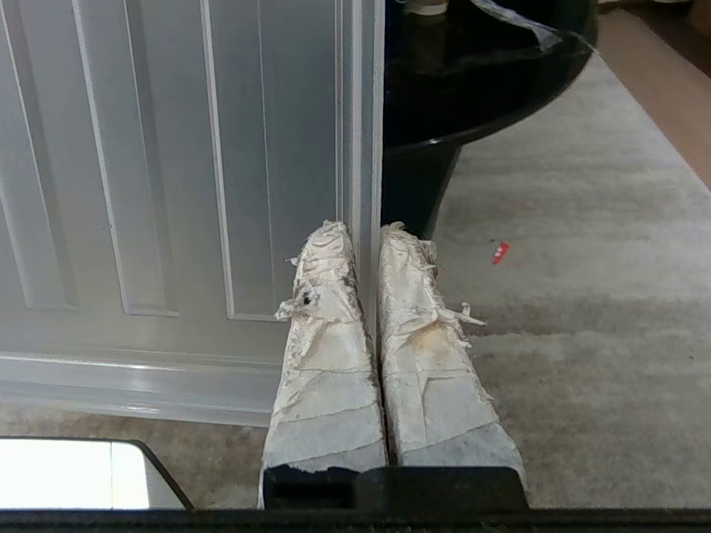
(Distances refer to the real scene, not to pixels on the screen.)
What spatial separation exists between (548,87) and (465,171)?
57.1cm

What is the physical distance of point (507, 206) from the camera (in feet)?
3.528

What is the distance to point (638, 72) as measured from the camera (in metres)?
1.482

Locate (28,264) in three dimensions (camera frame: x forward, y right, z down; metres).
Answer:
(0.193, -0.139, -0.001)

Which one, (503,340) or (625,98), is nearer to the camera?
(503,340)

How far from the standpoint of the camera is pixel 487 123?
0.534 meters

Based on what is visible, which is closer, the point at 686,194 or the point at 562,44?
the point at 562,44

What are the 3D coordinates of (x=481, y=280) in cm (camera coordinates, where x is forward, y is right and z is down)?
(93.1, 23.9, 2.8)

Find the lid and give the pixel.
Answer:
[106,186]

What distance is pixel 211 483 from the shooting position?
673 mm

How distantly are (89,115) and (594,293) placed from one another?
3.049 feet

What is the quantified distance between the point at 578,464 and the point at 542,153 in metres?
0.768

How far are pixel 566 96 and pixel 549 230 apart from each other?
1.884 ft

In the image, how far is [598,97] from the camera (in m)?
1.386

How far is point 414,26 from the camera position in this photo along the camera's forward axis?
2.307 ft

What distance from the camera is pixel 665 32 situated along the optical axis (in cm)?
165.4

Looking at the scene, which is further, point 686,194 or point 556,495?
point 686,194

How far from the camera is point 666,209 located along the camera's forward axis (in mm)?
1075
